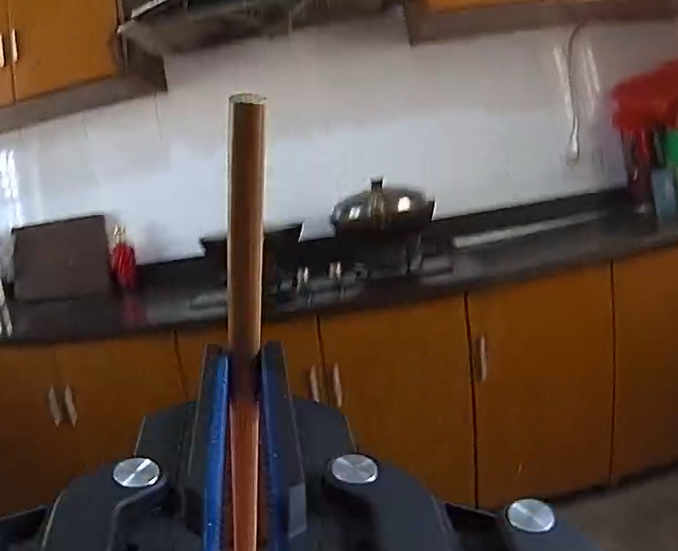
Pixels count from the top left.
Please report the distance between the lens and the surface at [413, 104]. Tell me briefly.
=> 195 cm.
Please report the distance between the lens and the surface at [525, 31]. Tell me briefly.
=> 189 cm.
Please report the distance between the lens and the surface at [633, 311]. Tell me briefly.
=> 144 cm.
